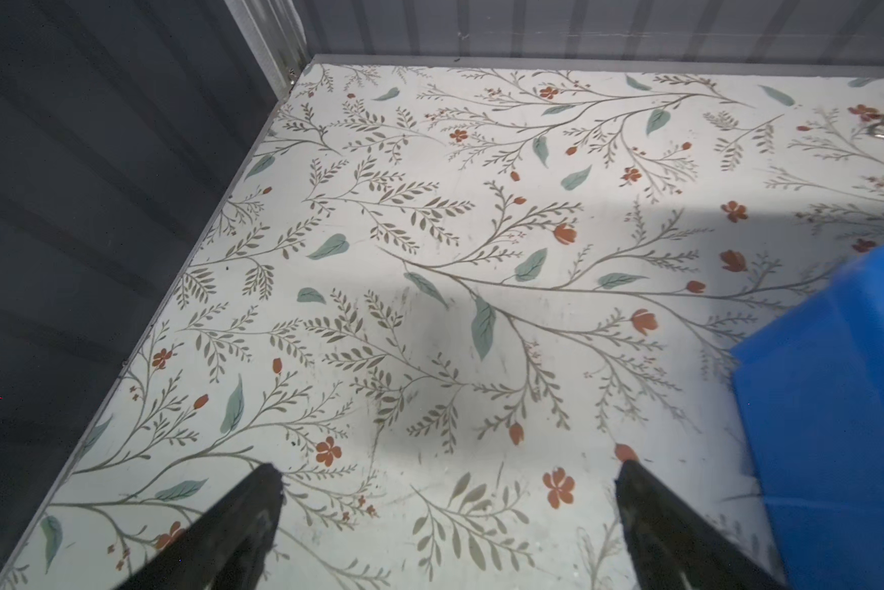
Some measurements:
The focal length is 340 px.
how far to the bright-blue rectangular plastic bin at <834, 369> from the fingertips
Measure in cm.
approx. 14.6 cm

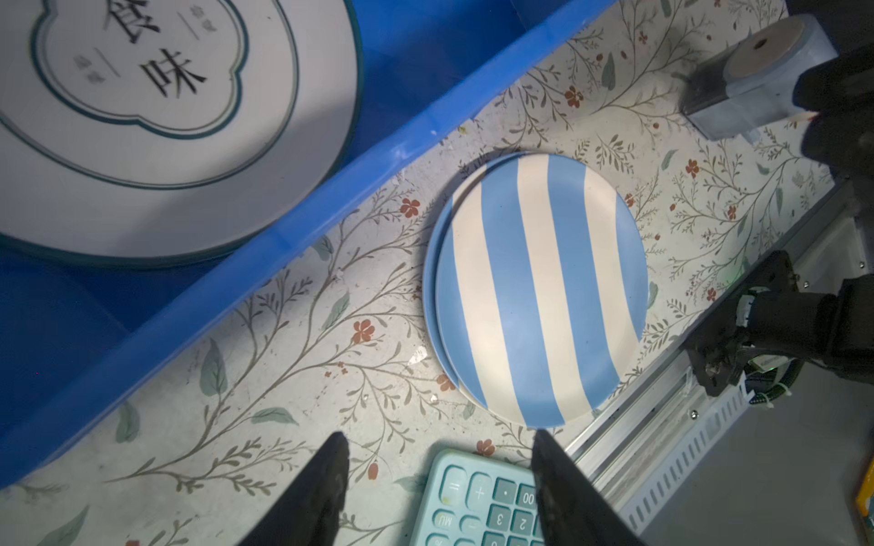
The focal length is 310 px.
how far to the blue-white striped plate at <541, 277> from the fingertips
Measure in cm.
approx. 18.7 cm

